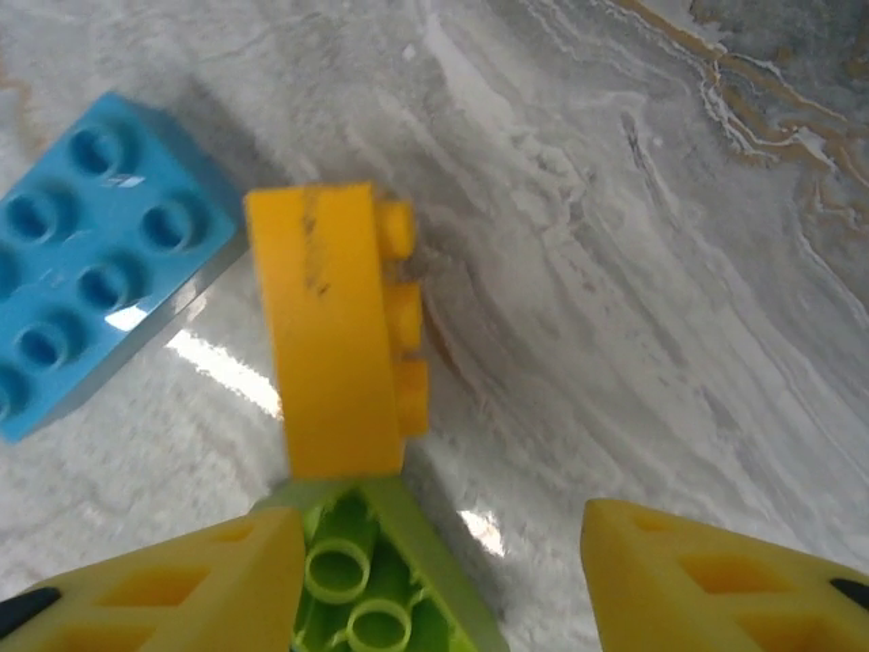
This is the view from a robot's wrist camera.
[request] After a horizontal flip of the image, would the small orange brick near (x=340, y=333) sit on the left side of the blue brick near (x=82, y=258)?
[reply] yes
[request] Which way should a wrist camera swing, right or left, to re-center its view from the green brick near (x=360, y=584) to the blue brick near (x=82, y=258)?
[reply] left
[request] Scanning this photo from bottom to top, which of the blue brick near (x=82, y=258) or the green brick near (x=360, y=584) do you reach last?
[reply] the blue brick
